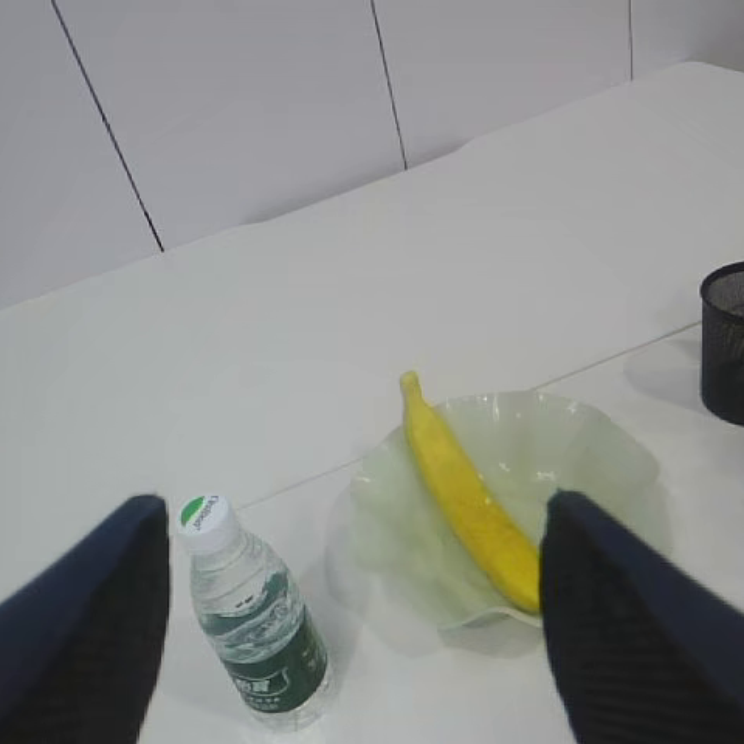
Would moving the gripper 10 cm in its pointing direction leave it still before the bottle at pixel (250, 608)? Yes
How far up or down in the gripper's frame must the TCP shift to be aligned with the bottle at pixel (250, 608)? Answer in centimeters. down by 21.4
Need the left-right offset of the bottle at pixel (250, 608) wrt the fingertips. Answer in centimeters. left by 5.3
